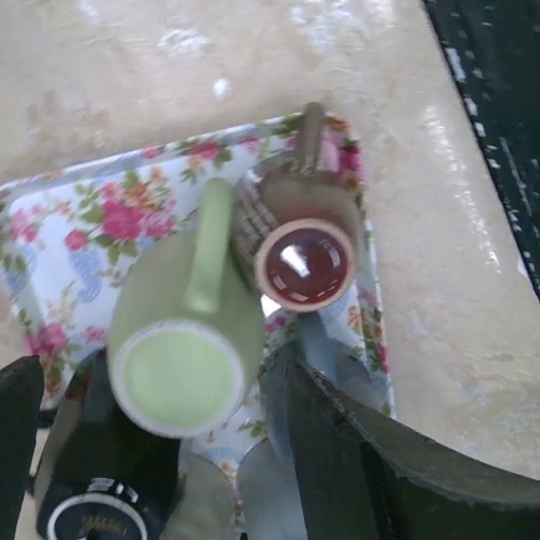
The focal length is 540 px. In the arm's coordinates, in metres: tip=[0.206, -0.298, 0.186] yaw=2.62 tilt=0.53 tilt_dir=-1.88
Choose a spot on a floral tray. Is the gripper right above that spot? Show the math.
Floral tray: pixel (76, 217)
Going straight down, the gripper lands at: (194, 278)
Offset right in the picture ≈ -0.078 m
Offset up in the picture ≈ 0.006 m
Picture right, in the arm's axes = (cos(yaw), sin(yaw)) = (cos(2.62), sin(2.62)) = (-0.867, 0.498)
Picture up, in the arm's axes = (-sin(yaw), cos(yaw)) = (-0.498, -0.867)
Move = offset right × picture right + offset up × picture up = -0.078 × (-0.867, 0.498) + 0.006 × (-0.498, -0.867) = (0.065, -0.044) m
Goal = tip + move = (0.206, -0.298) + (0.065, -0.044) = (0.271, -0.342) m
Distance to move = √(0.065² + (-0.044)²) = 0.078 m
Lined up (within 0.02 m)? 0.078 ≥ 0.02, so no
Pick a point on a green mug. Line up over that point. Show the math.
Green mug: pixel (185, 335)
Going straight down, the gripper lands at: (194, 278)
Offset right in the picture ≈ -0.001 m
Offset up in the picture ≈ -0.020 m
Picture right, in the arm's axes = (cos(yaw), sin(yaw)) = (cos(2.62), sin(2.62)) = (-0.867, 0.498)
Picture up, in the arm's axes = (-sin(yaw), cos(yaw)) = (-0.498, -0.867)
Move = offset right × picture right + offset up × picture up = -0.001 × (-0.867, 0.498) + (-0.020) × (-0.498, -0.867) = (0.011, 0.017) m
Goal = tip + move = (0.206, -0.298) + (0.011, 0.017) = (0.217, -0.281) m
Distance to move = √(0.011² + 0.017²) = 0.02025 m
Lined up before the move (within 0.02 m)? 0.02025 ≥ 0.02, so no
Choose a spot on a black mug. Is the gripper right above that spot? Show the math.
Black mug: pixel (108, 466)
Going straight down, the gripper lands at: (194, 278)
Offset right in the picture ≈ -0.036 m
Offset up in the picture ≈ -0.088 m
Picture right, in the arm's axes = (cos(yaw), sin(yaw)) = (cos(2.62), sin(2.62)) = (-0.867, 0.498)
Picture up, in the arm's axes = (-sin(yaw), cos(yaw)) = (-0.498, -0.867)
Move = offset right × picture right + offset up × picture up = -0.036 × (-0.867, 0.498) + (-0.088) × (-0.498, -0.867) = (0.075, 0.058) m
Goal = tip + move = (0.206, -0.298) + (0.075, 0.058) = (0.281, -0.240) m
Distance to move = √(0.075² + 0.058²) = 0.095 m
Lined up (within 0.02 m)? 0.095 ≥ 0.02, so no
